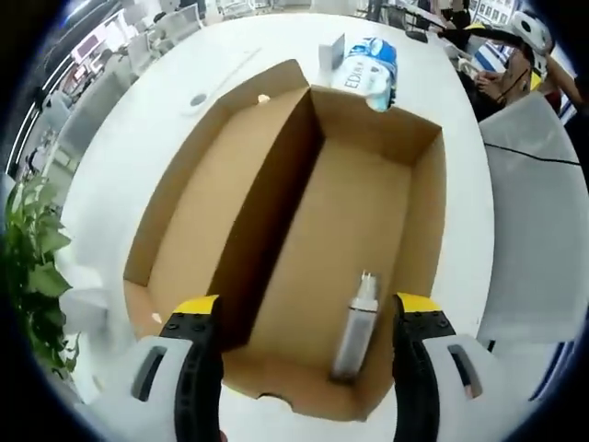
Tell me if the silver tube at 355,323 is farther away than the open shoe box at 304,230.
No
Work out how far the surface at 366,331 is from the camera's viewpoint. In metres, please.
0.157 m
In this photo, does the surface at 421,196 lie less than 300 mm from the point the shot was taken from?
Yes
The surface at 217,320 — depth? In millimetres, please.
85 mm
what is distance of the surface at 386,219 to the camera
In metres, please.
0.217 m
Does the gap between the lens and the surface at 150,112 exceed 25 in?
No
